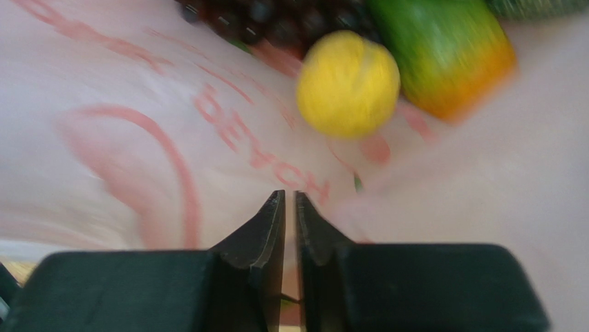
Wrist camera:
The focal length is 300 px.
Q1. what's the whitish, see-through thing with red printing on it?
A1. A plastic bag

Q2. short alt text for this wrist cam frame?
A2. Gripper above produce on a plastic bag

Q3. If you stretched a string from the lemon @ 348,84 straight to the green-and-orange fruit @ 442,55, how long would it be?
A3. 7.6 centimeters.

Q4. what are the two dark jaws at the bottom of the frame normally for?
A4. They're gripper fingers, used to grasp and hold objects.

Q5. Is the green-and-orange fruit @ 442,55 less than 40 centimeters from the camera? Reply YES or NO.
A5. YES.

